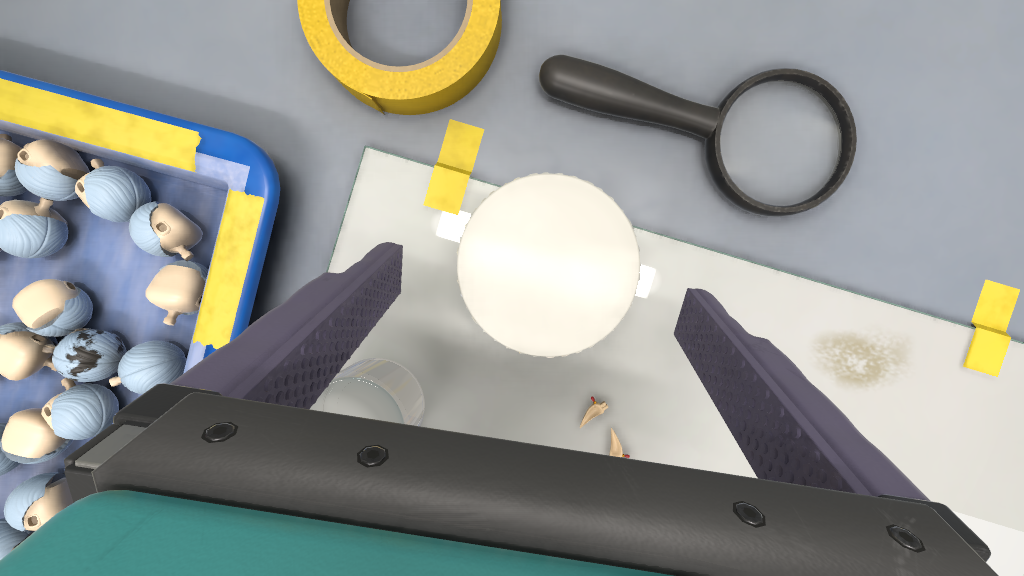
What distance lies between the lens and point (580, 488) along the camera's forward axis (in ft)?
0.23

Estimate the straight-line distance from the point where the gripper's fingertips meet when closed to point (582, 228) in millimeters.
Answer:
35

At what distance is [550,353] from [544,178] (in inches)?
3.20

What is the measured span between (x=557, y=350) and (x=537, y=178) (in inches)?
3.17

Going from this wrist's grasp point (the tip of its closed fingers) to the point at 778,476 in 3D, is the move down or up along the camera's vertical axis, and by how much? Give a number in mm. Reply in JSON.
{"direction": "down", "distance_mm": 49}

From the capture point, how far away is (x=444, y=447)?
0.242 feet

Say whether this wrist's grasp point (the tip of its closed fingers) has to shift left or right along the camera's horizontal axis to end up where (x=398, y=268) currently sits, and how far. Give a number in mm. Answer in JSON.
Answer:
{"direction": "left", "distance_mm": 64}

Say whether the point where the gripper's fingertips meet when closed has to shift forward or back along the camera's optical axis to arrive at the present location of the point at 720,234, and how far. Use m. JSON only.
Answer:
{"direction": "forward", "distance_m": 0.068}

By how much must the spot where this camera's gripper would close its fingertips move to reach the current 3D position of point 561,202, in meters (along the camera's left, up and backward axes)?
(-0.010, 0.041, -0.001)

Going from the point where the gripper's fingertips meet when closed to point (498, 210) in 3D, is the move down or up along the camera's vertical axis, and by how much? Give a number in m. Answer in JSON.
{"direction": "up", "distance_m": 0.037}

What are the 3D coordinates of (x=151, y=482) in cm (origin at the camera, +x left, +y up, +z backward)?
(4.8, -2.6, -6.0)

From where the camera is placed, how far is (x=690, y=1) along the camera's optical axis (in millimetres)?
271

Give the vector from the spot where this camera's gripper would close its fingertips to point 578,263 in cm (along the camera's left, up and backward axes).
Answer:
(-1.8, 1.2, -0.2)

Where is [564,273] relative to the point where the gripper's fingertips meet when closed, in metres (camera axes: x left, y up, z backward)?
(-0.011, 0.008, -0.003)

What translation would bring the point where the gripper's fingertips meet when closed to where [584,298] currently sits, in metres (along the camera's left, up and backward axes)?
(-0.021, -0.004, -0.003)

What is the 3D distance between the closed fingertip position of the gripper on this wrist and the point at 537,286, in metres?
0.004

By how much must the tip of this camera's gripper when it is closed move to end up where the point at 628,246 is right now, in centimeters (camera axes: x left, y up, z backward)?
(-4.1, 2.0, -0.2)

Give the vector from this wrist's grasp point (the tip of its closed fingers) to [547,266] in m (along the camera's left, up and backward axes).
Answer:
(-0.003, 0.011, -0.003)

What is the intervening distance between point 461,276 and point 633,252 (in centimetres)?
8.1

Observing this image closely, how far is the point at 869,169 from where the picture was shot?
27.3 cm
